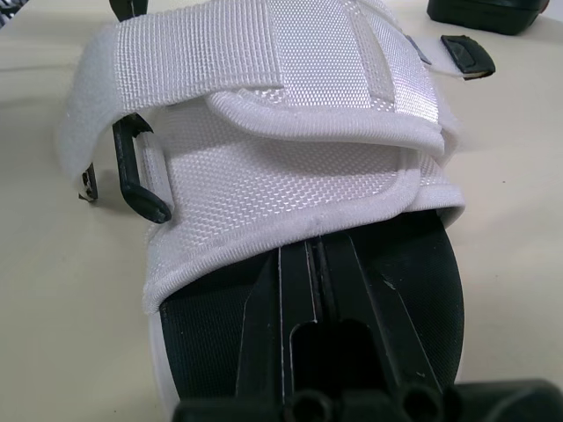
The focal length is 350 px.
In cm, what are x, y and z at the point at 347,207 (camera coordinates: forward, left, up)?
(8.5, -1.6, 0.1)

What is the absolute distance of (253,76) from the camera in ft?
0.279

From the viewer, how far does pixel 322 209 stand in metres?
0.083

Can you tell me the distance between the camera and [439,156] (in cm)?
10.1

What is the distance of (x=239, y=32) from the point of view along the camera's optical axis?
0.089m

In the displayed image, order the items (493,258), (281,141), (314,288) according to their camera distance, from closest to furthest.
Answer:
(314,288) < (281,141) < (493,258)

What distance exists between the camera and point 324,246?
0.253 feet

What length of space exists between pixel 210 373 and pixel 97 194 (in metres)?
0.097

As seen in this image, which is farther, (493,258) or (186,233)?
(493,258)

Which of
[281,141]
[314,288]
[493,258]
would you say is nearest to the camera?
[314,288]

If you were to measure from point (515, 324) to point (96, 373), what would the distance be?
0.132 m

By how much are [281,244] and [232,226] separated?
0.049 ft

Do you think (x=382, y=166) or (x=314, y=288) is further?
(x=382, y=166)

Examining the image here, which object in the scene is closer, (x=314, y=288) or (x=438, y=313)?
(x=314, y=288)

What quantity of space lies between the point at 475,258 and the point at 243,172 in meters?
0.101

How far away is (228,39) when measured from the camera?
0.291ft

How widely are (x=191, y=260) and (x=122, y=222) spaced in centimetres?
6.0

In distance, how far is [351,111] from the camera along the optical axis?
8.6cm

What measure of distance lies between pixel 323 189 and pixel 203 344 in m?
0.050

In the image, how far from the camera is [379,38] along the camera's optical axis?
0.101 m

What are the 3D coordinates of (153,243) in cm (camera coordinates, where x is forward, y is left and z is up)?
(10.3, 3.9, -0.9)

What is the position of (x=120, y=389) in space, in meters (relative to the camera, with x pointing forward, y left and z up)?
(0.094, 0.045, -0.049)

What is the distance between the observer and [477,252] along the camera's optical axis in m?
0.138
